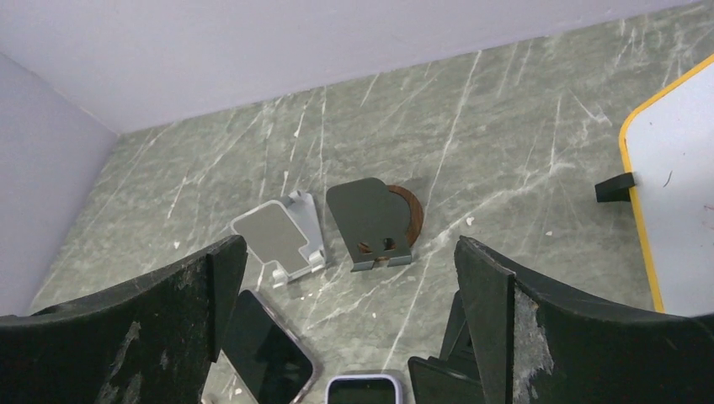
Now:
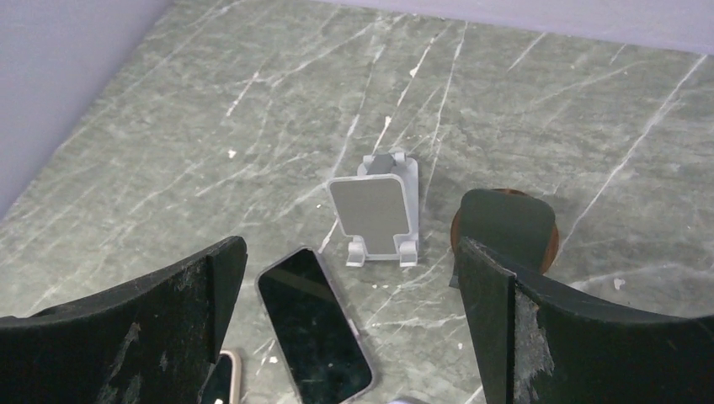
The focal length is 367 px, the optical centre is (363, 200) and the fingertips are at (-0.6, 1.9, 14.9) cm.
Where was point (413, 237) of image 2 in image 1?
[319, 248]
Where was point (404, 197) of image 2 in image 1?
[289, 215]
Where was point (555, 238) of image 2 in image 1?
[418, 208]
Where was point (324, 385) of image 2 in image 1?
[278, 390]
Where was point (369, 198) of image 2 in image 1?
[265, 225]
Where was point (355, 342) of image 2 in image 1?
[296, 346]
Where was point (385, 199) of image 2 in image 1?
[276, 222]
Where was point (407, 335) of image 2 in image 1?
[335, 324]
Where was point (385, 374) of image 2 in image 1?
[325, 363]
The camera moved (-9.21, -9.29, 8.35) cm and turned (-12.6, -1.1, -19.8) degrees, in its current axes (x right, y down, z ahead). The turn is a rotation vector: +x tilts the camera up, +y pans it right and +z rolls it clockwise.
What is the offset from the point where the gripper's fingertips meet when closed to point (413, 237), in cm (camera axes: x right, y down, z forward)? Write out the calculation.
Same point in image 1: (319, 248)
Lens distortion: small
Corrected for the turn = (319, 248) rotated by (12.6, 1.1, 19.8) degrees = (326, 152)
Shift in x = 326 − 413 = -87 px
Pixels from centre = 326 − 363 = -37 px
Depth = (focal length × move right − pixels from centre × move ahead) / shift = (367 × (-9.21) − (-37) × 8.35) / (-87) = (-3380.07 − (-308.95)) / (-87) = -3071.12 / (-87) = 35.3 cm
Right of the camera = (x − centre x) × depth / focal length = (413 − 363) × 35.3 / 367 = 4.8 cm
Down from the camera = (y − centre y) × depth / focal length = (237 − 200) × 35.3 / 367 = 3.6 cm
Offset = (right, down, depth) − fingertips = (4.8, 3.6, 35.3) − (-0.6, 1.9, 14.9) = (5.4, 1.7, 20.4) cm
Would closing now pinch that exact spot? no
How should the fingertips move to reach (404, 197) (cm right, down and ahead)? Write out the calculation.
Same point in image 1: (289, 215)
Lens distortion: small
Corrected for the turn = (289, 215) rotated by (12.6, 1.1, 19.8) degrees = (308, 110)
Shift in x = 308 − 404 = -96 px
Pixels from centre = 308 − 363 = -55 px
Depth = (focal length × move right − pixels from centre × move ahead) / shift = (367 × (-9.21) − (-55) × 8.35) / (-96) = (-3380.07 − (-459.25)) / (-96) = -2920.82 / (-96) = 30.4 cm
Right of the camera = (x − centre x) × depth / focal length = (404 − 363) × 30.4 / 367 = 3.4 cm
Down from the camera = (y − centre y) × depth / focal length = (197 − 200) × 30.4 / 367 = -0.2 cm
Offset = (right, down, depth) − fingertips = (3.4, -0.2, 30.4) − (-0.6, 1.9, 14.9) = (4.0, -2.1, 15.5) cm
Would closing now pinch that exact spot? no
